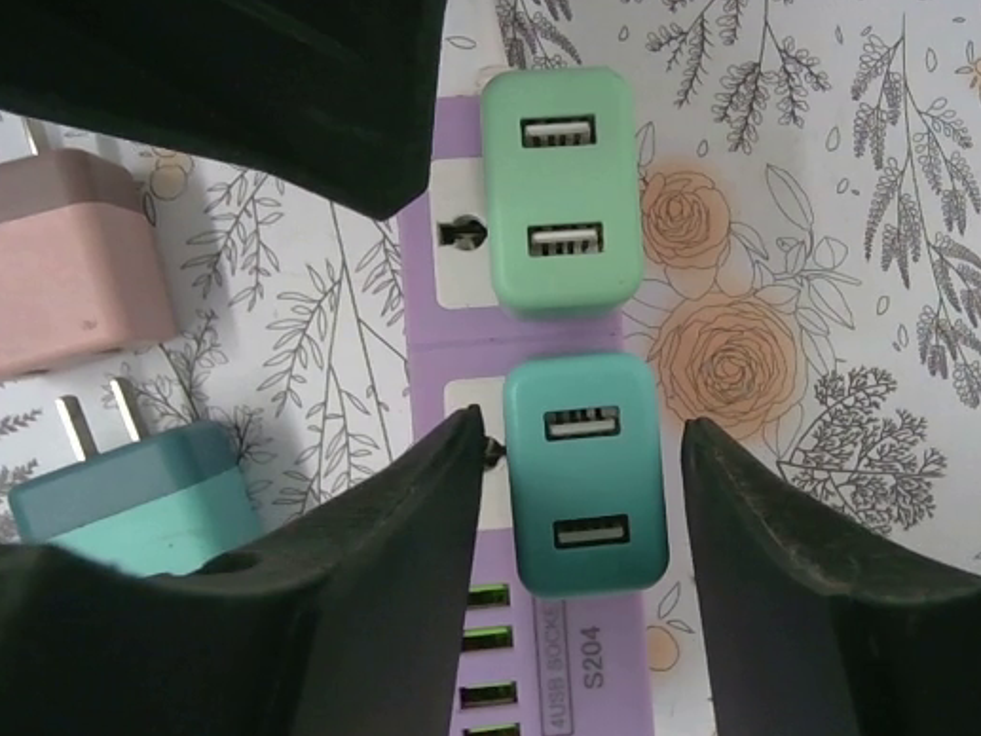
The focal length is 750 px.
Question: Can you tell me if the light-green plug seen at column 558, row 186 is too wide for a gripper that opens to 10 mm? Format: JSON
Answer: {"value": true}

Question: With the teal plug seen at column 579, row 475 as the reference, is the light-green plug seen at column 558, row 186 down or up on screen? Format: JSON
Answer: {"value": "up"}

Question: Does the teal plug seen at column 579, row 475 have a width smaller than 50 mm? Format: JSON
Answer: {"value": true}

